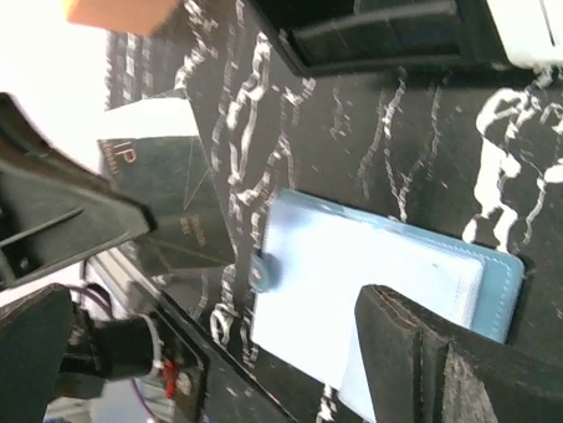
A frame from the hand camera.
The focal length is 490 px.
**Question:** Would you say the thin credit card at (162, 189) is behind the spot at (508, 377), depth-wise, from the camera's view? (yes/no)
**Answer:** Yes

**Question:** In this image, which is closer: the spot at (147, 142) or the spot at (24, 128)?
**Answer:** The spot at (147, 142)

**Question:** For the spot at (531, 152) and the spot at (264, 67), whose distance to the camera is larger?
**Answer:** The spot at (264, 67)

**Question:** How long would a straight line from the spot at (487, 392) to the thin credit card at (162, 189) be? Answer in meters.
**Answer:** 0.176 m

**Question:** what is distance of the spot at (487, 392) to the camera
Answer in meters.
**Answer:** 0.077 m

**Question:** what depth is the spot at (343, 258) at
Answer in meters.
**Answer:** 0.265 m

